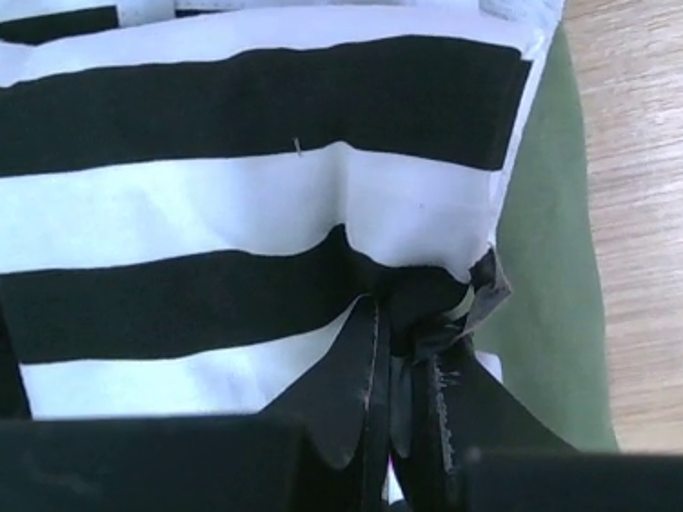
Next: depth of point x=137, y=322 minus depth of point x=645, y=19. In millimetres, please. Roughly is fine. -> -49 millimeters
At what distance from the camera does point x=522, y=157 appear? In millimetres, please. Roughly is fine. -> 182 millimeters
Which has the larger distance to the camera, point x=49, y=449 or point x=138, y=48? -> point x=138, y=48
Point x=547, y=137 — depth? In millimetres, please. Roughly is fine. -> 181 millimeters
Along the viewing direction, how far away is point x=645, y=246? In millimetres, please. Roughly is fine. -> 217 millimeters
